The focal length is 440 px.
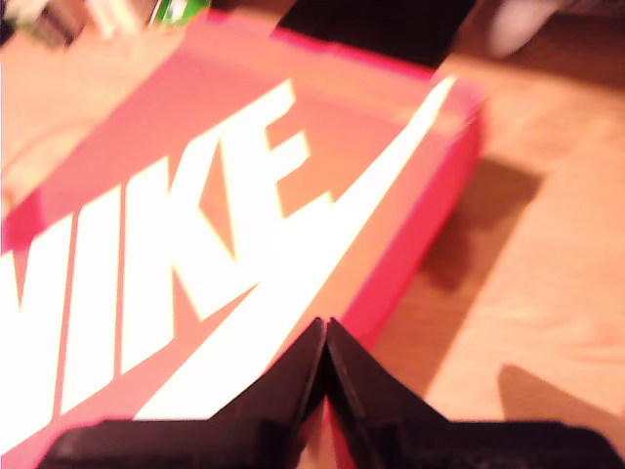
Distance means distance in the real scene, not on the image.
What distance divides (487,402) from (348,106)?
190 mm

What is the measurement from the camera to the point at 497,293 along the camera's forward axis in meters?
0.29

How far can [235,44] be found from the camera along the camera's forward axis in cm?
30.0

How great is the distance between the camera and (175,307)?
0.21m

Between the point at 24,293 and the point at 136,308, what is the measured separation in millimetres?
71

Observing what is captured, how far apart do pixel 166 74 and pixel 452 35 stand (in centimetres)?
26.0

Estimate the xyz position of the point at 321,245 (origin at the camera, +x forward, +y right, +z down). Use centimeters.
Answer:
(21.4, 0.2, 0.5)

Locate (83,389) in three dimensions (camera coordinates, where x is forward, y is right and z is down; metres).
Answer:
(0.202, -0.106, 0.070)

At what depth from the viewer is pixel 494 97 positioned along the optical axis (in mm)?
373

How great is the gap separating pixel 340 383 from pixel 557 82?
1.198 ft

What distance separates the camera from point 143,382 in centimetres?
19.8

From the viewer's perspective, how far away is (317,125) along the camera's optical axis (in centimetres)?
25.2

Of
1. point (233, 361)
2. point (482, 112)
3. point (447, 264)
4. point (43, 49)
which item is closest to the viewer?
point (233, 361)

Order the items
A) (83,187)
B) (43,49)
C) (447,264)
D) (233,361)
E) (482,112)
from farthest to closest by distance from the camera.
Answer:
(43,49) > (447,264) > (83,187) > (482,112) > (233,361)

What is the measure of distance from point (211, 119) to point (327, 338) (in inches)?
7.84

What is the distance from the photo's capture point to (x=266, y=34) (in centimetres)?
29.4

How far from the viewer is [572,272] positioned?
286 millimetres

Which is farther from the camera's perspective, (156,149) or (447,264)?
(447,264)

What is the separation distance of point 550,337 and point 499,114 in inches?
7.29

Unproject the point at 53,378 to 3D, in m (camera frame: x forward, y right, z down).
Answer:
(0.209, -0.124, 0.067)

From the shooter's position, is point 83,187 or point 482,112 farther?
point 83,187

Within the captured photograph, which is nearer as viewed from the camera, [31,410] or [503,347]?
[31,410]

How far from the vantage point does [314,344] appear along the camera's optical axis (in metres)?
0.11
